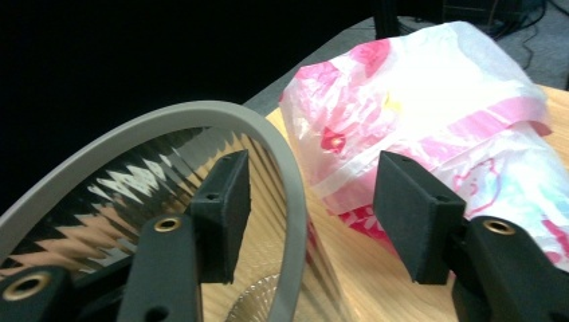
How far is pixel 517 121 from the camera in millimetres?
232

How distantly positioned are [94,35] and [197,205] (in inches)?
45.32

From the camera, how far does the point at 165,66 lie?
113.9 centimetres

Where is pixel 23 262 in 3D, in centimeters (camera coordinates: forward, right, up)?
(17.8, -16.0, -6.3)

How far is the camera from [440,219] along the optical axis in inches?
2.88

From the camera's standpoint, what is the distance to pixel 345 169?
10.81 inches

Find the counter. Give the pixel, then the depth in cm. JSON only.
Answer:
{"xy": [376, 282], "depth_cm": 32.3}

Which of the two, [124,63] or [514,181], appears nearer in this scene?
[514,181]

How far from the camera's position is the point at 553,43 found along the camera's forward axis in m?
1.246

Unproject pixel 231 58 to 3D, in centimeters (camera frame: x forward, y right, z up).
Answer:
(129.3, -23.3, 45.4)

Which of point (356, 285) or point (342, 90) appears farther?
point (356, 285)

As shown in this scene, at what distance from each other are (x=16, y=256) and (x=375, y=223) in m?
0.273

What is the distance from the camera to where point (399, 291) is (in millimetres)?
309

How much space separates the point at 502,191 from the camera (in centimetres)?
22.5

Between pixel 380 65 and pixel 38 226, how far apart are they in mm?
307

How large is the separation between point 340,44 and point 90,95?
1.232 meters

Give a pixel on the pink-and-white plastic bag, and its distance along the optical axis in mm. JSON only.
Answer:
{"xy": [431, 87], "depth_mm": 269}

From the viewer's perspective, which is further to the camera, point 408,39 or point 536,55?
point 536,55

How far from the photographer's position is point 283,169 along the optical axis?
0.407ft

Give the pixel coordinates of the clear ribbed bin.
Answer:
[282, 176]
